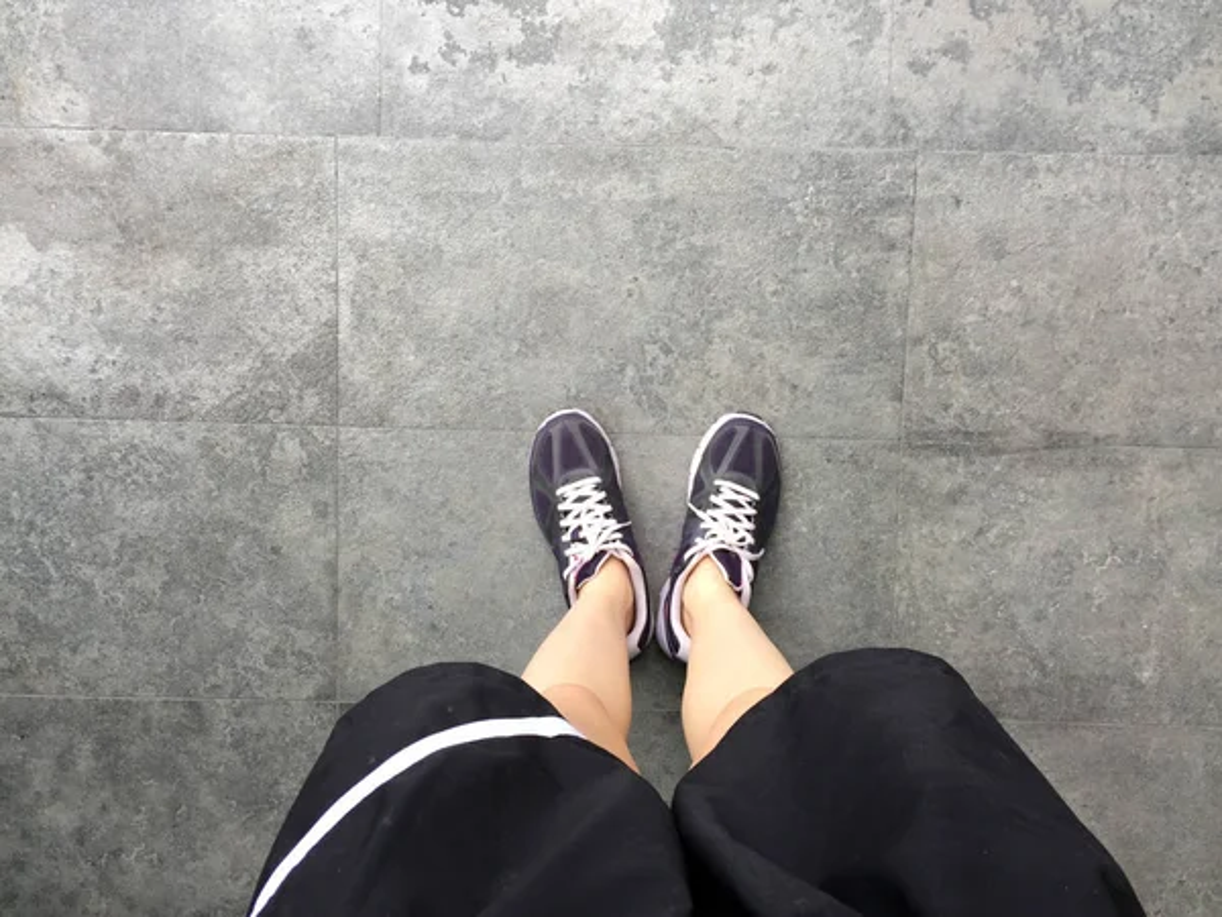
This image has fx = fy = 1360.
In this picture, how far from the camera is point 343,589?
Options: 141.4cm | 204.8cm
141.4cm
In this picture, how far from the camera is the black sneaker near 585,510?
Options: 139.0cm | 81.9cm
139.0cm
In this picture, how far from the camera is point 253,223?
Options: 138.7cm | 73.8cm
138.7cm
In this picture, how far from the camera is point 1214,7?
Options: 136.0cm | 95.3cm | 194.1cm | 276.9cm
136.0cm
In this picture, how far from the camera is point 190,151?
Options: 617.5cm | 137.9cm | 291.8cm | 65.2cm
137.9cm
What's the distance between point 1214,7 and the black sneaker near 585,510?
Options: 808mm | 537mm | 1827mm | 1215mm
808mm
